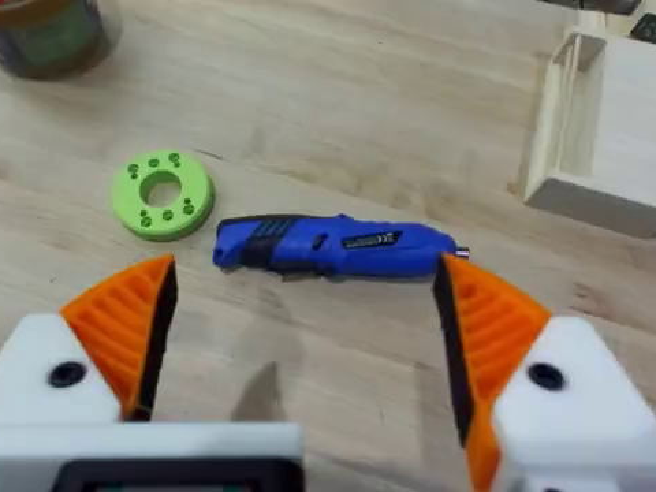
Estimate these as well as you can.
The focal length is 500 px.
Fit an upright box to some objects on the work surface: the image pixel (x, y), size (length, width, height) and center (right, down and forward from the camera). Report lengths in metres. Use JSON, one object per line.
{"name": "blue electric screwdriver", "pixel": [340, 245], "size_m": [0.203, 0.046, 0.045], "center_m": [0.007, 0.005, 0.431]}
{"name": "green plastic ring", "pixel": [137, 178], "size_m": [0.088, 0.086, 0.022], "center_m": [-0.150, -0.044, 0.451]}

